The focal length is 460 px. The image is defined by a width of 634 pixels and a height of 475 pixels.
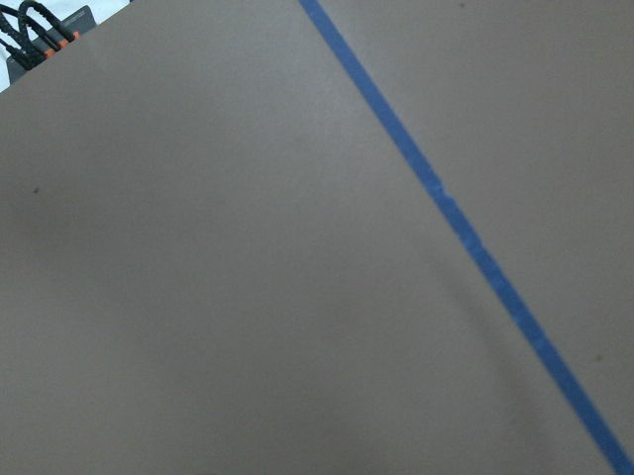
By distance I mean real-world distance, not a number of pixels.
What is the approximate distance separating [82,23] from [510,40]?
361 millimetres

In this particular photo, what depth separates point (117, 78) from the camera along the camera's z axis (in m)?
0.306

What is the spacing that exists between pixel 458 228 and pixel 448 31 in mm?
122

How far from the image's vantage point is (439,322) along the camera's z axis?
25.4 centimetres

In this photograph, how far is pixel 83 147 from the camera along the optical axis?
0.302m

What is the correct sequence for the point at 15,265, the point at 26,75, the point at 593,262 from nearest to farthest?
1. the point at 593,262
2. the point at 15,265
3. the point at 26,75

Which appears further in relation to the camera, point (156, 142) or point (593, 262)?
point (156, 142)

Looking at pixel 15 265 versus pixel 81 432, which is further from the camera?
pixel 15 265

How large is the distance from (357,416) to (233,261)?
0.113 m

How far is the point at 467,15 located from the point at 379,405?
0.776 ft

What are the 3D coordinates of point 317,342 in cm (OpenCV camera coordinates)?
(0.0, 6.1, 26.0)

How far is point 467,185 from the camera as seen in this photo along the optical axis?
26.4cm

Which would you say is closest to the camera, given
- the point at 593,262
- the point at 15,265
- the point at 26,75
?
the point at 593,262

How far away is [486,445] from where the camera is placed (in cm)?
24.2

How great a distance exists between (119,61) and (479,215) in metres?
0.253

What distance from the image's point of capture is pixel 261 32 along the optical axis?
0.973 ft

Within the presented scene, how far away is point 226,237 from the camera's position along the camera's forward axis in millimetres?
278

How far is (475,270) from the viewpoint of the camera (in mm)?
256

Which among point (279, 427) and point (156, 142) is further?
point (156, 142)

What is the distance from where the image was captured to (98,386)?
27.3cm

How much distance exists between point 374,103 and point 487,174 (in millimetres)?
79

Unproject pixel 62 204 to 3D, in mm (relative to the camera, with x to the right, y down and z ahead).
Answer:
(-166, -21, 298)

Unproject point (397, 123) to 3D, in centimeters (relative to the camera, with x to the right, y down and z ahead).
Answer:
(4.8, -6.8, 27.5)
